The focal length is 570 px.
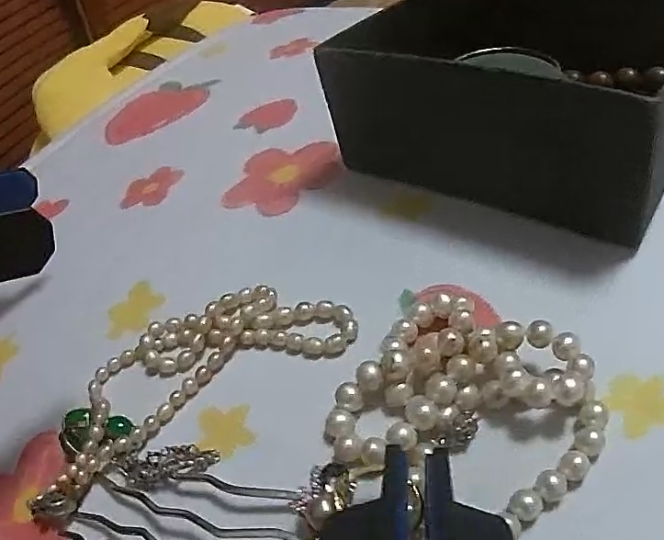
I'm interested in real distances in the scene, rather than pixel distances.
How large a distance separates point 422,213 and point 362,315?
0.171ft

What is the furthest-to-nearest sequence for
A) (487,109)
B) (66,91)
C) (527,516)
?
(66,91) → (487,109) → (527,516)

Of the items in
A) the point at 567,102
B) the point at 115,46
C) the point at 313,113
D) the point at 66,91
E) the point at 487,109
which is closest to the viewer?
the point at 567,102

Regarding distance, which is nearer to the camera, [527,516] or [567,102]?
[527,516]

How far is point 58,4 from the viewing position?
31.97 inches

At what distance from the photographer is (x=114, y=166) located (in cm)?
31.2

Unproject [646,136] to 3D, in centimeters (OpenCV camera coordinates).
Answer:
(8.6, -4.0, 13.9)

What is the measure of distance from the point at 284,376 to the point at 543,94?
11.5cm

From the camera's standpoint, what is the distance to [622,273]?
0.163 m

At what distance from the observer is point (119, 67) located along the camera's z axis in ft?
2.253

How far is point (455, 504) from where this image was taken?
3.55 inches

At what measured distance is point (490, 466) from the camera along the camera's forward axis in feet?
0.425

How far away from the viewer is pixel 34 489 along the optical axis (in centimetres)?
15.8

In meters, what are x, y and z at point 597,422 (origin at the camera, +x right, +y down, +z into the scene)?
(0.066, 0.038, 0.127)

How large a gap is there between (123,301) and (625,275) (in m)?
0.184

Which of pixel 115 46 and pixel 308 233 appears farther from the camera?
pixel 115 46

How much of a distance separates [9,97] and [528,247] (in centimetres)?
91.4

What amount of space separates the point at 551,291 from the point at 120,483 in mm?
144

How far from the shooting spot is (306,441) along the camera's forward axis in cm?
14.9

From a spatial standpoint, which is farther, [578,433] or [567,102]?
[567,102]

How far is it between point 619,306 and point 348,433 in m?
0.089

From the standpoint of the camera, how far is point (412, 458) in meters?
0.136

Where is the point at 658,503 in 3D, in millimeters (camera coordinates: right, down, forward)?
(76, 55, 109)
